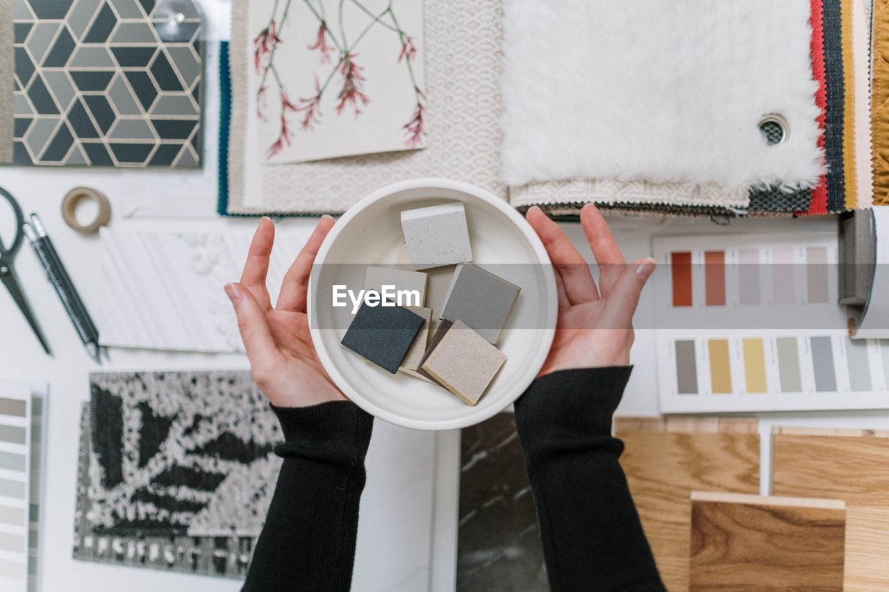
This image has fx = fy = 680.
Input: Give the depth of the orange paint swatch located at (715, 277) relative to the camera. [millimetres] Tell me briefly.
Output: Roughly 660 mm.
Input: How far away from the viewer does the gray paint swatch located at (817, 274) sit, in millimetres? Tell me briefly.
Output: 652 mm or so.
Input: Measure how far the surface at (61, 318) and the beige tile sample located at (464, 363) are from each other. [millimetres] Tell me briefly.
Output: Approximately 469 mm.
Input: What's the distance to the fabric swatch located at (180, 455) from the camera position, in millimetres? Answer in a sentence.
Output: The camera is 690 mm from the fabric swatch located at (180, 455).
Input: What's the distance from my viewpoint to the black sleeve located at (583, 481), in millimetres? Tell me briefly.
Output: About 496 mm from the camera.
